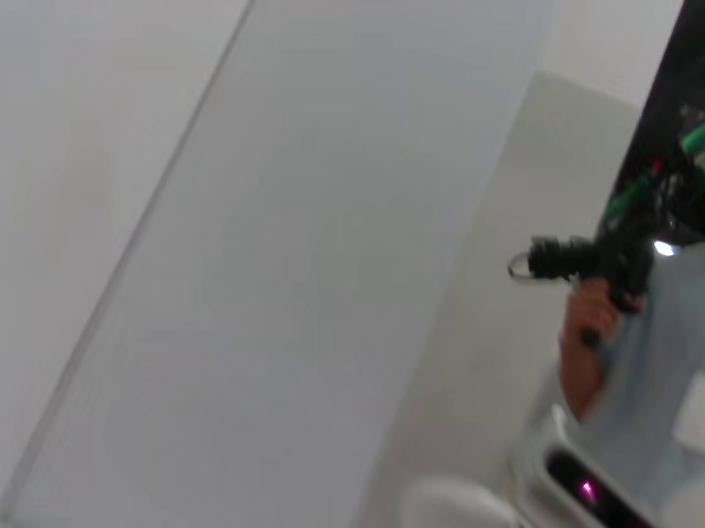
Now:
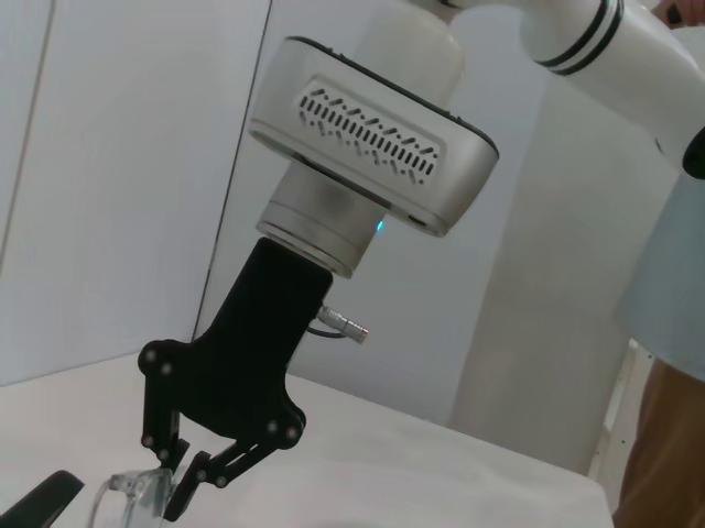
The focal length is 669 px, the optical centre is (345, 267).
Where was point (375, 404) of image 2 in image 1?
out of view
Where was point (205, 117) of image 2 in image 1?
[75, 256]
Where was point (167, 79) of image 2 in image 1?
[41, 211]
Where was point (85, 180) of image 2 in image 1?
out of view
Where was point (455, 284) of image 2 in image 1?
[325, 489]
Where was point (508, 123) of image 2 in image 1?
[404, 322]
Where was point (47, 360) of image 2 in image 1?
out of view
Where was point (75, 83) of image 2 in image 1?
out of view
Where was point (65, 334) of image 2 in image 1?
out of view
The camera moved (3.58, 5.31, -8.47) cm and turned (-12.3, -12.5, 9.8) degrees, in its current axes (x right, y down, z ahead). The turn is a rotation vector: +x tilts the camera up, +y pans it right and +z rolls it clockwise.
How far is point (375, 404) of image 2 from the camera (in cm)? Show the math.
Same point in image 1: out of view, so can't triangulate
Depth ≈ 89.4 cm
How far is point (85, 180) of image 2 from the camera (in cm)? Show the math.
Same point in image 1: out of view, so can't triangulate
Depth ≈ 65.8 cm
